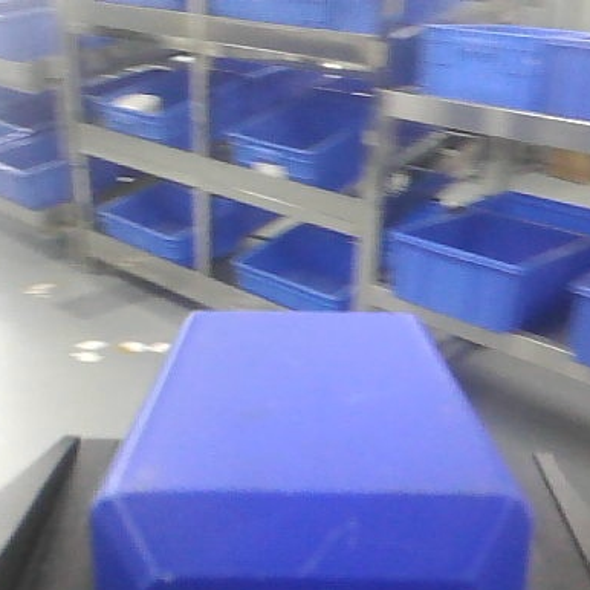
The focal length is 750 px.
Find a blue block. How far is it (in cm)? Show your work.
Pixel: (309, 518)
Opposite edges: (92, 523), (529, 523)
Size in pixels = 529 - 92 = 437 px
Actual size ~ 4.4 cm
Distance from the camera = focal length * actual size / size in pixels = 750 * 4.4 / 437 = 7.6 cm
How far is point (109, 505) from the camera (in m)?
0.076
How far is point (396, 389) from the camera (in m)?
0.099
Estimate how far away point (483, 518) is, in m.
0.074
